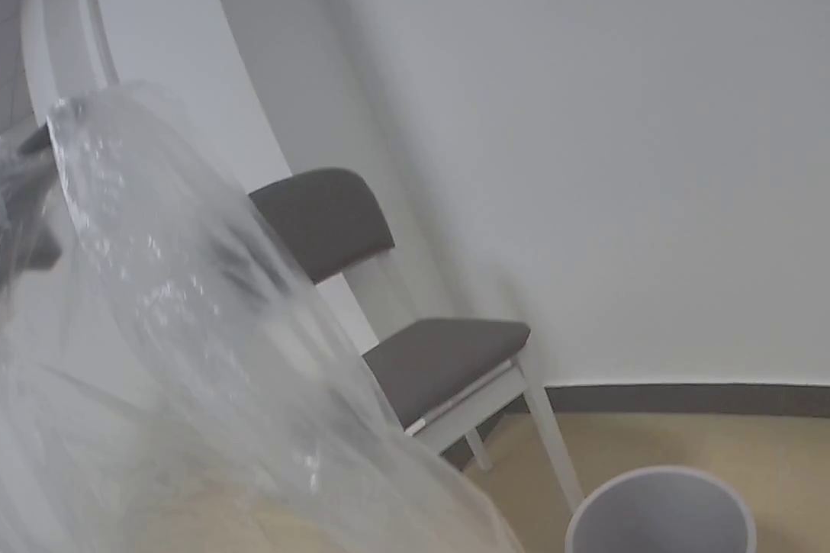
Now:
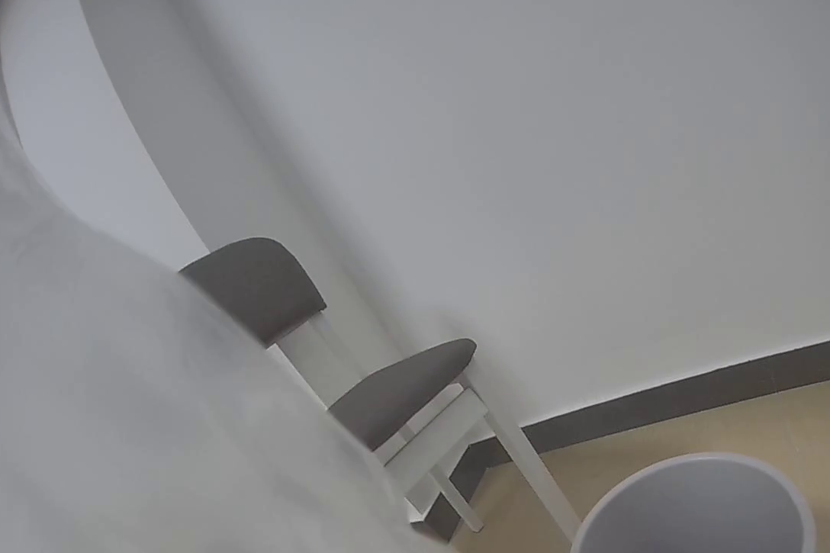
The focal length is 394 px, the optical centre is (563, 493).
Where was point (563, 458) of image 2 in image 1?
[576, 423]
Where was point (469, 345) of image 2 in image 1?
[525, 330]
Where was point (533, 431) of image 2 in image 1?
[554, 392]
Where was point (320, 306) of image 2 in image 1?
[389, 244]
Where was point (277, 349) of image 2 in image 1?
[342, 278]
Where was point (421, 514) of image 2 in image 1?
[440, 449]
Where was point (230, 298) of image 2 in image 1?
[306, 225]
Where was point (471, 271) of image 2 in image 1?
[533, 238]
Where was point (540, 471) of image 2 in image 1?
[558, 444]
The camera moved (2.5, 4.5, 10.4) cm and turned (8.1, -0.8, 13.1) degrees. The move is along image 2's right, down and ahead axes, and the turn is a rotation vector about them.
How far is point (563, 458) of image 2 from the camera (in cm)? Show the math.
Same point in image 1: (576, 423)
Lens distortion: small
With the camera's turn undone = (576, 423) rotated by (-8.1, 0.8, -13.1) degrees = (572, 477)
Parallax in y = 477 - 458 = 19 px
Pixels from centre = 477 - 493 = -16 px
Depth = (focal length × move down - pixels from centre × move ahead) / parallax = (394 × 4.5 - (-16) × 10.4) / 19 = (1773 - (-166.4)) / 19 = 1939.4 / 19 = 102.1 cm
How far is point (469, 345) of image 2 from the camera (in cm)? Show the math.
Same point in image 1: (525, 330)
Lens distortion: too large to triangulate
Estimated depth ≈ 44.8 cm
